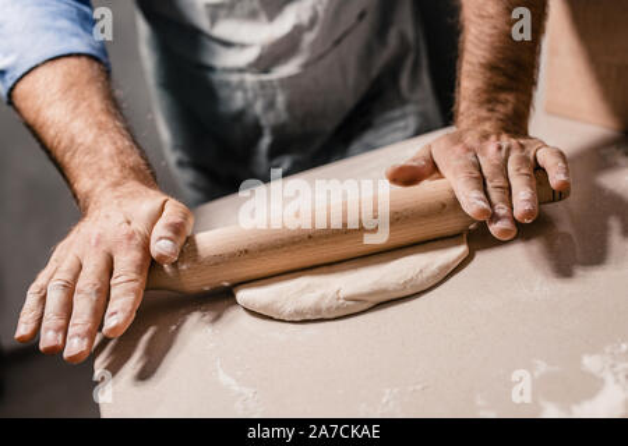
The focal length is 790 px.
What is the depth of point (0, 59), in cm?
90.8
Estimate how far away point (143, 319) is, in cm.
76.3
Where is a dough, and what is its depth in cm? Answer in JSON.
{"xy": [352, 282], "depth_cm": 73.1}
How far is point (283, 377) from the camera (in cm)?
66.7
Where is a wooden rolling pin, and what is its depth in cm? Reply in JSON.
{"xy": [314, 245], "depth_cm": 73.9}
